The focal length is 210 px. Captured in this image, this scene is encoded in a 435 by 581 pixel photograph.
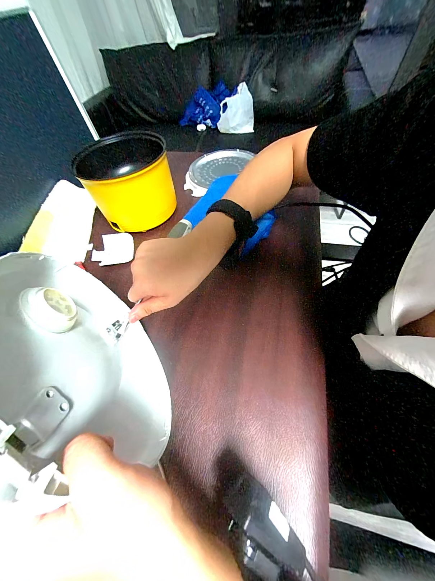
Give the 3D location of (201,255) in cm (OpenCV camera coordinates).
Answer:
(-1.9, -4.2, 25.3)

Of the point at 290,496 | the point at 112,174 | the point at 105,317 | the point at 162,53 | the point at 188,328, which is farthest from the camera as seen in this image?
the point at 162,53

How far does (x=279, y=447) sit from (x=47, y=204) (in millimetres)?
630

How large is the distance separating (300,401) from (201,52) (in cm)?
177.6

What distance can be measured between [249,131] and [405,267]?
5.749ft

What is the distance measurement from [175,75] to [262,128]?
2.216 feet

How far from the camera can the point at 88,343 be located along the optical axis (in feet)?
0.79

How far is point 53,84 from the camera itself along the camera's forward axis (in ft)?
1.42

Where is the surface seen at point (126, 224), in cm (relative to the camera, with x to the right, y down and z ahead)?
(-19.6, -14.2, 45.0)

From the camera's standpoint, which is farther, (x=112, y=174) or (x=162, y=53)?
(x=162, y=53)

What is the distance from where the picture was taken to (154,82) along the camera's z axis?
149.0 centimetres

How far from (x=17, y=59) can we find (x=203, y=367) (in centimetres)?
62.4

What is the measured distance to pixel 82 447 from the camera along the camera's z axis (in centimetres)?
11.1

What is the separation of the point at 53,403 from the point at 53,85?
2.051 ft

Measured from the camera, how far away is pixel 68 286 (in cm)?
23.5

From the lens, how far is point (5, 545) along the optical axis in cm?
9.1

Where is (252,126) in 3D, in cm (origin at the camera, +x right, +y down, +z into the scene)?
(24.7, -114.9, 147.6)

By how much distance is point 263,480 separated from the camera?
217 millimetres

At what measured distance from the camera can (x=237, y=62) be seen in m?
1.32

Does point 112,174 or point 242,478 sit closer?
point 242,478

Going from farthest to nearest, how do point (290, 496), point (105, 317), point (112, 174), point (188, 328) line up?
point (112, 174)
point (188, 328)
point (105, 317)
point (290, 496)

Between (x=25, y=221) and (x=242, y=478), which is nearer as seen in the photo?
(x=242, y=478)

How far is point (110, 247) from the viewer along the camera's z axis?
1.379 ft
